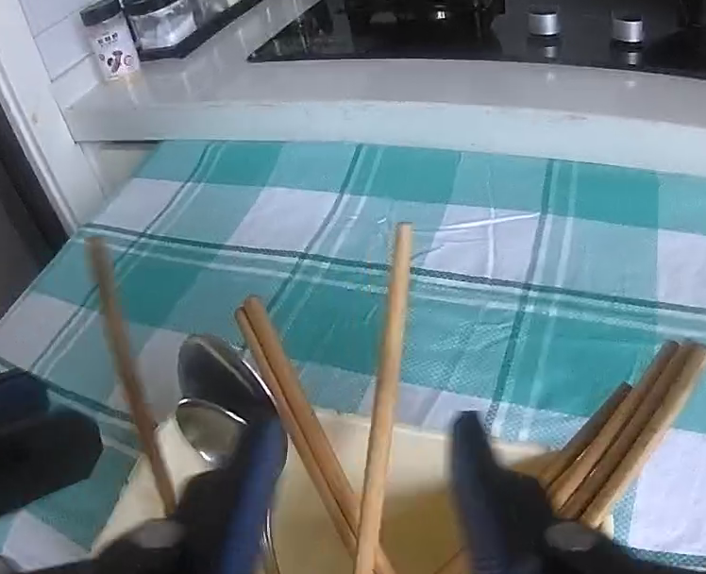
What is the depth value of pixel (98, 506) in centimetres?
32.5
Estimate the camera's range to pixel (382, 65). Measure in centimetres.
56.5
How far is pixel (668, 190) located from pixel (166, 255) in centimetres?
43.5
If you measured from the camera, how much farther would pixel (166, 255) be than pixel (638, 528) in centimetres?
23.9
